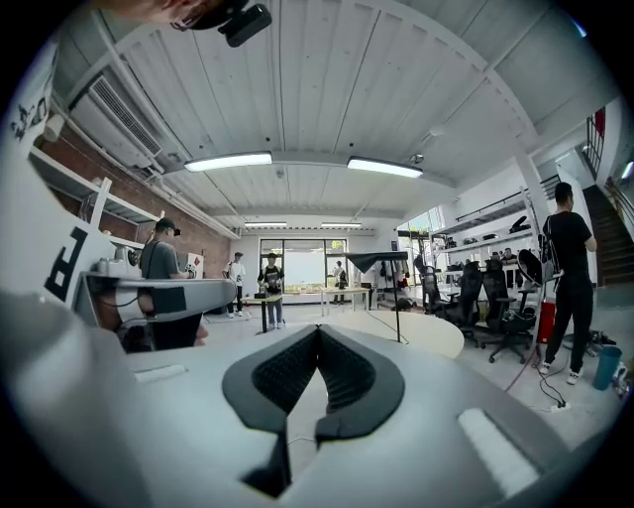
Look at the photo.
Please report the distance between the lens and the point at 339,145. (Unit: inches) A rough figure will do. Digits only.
62
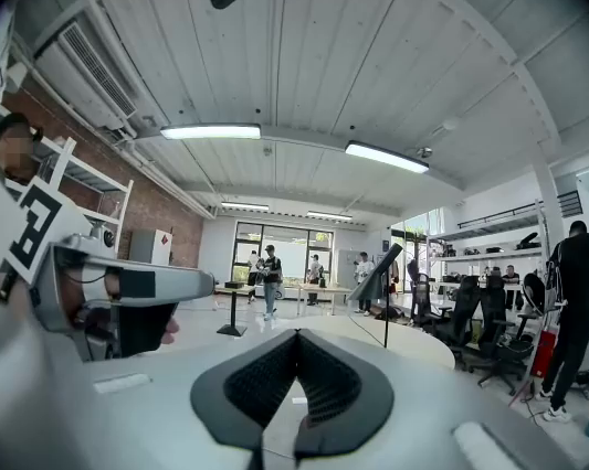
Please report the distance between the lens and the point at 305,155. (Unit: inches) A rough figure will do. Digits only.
86
